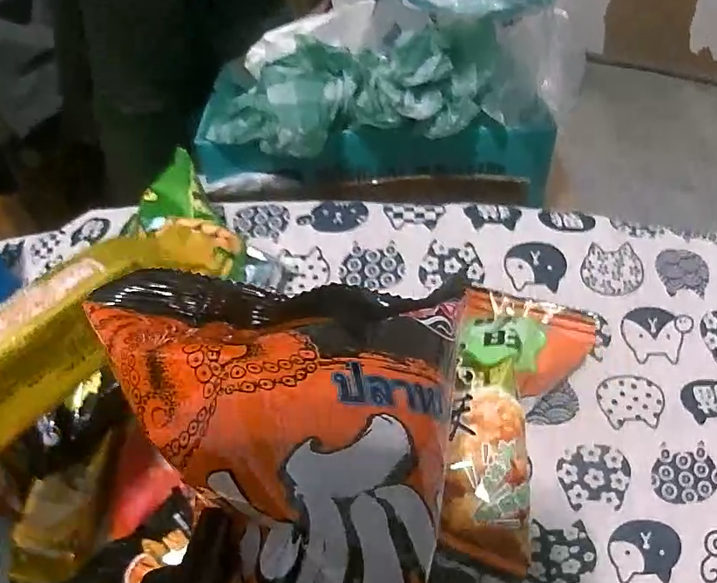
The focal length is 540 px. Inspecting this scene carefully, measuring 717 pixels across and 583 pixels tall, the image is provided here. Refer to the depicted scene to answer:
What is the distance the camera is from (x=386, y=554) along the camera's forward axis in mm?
84

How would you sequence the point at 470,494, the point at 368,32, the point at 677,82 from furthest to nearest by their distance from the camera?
the point at 677,82 → the point at 368,32 → the point at 470,494

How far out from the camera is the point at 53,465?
0.23 m

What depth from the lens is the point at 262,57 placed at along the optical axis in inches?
21.90

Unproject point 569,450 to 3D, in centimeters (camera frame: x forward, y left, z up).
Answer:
(26.0, -11.3, -7.9)

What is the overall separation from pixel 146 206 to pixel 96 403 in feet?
0.40

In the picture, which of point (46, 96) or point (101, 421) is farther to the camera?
point (46, 96)

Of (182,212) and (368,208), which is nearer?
(182,212)

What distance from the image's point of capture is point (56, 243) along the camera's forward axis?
1.331 feet

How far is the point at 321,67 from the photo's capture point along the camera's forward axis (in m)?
0.48

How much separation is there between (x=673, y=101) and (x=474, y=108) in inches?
47.34

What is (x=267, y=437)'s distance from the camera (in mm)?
95

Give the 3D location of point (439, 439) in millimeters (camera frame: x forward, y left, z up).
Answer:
(97, -15, -27)

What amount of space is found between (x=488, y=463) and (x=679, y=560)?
126mm

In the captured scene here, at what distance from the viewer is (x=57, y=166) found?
27.82 inches

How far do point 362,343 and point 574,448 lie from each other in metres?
0.20

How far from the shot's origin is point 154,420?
0.10 meters

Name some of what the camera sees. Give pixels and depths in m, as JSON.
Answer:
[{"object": "white cloth", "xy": [679, 386], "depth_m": 0.271}, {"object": "teal box", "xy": [417, 145], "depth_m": 0.484}]
